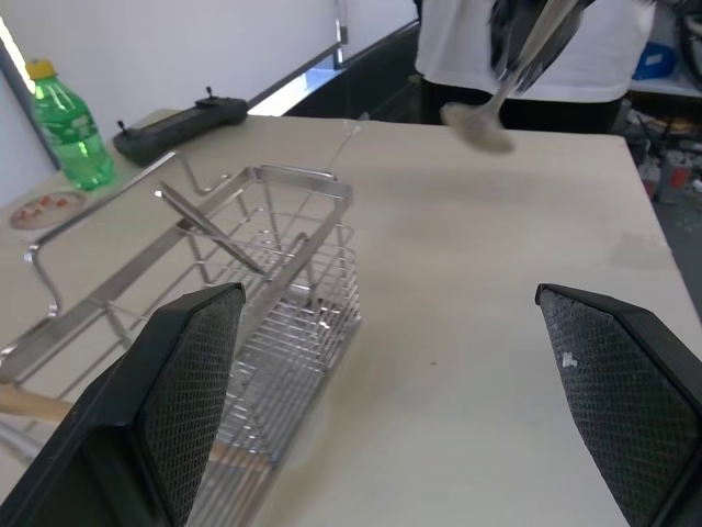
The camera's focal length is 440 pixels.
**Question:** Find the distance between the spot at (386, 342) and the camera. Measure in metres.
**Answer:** 0.344 metres

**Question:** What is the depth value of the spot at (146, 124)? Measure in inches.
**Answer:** 29.4 inches

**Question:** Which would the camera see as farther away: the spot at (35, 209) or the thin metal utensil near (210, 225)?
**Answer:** the spot at (35, 209)

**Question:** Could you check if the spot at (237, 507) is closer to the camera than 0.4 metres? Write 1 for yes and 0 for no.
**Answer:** 1

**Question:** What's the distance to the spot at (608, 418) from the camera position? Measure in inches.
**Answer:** 3.0 inches

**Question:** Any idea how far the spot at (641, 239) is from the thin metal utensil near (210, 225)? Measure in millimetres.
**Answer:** 415 millimetres

